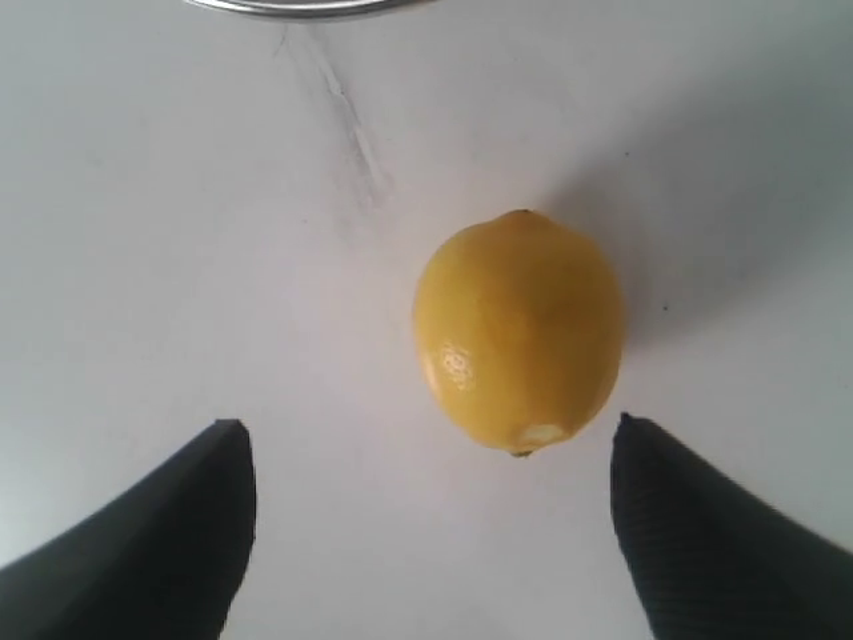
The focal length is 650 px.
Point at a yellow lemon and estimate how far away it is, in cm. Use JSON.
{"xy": [519, 331], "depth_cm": 15.4}
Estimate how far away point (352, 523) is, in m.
0.233
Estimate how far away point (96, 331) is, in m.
0.245
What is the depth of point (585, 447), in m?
0.212
